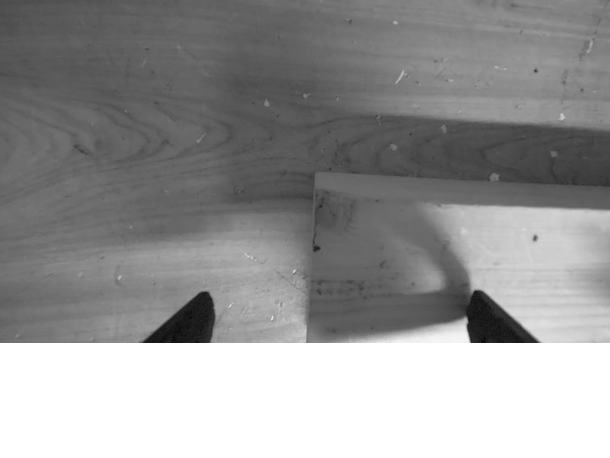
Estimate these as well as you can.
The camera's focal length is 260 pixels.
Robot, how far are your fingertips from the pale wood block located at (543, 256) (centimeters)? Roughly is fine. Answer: 8
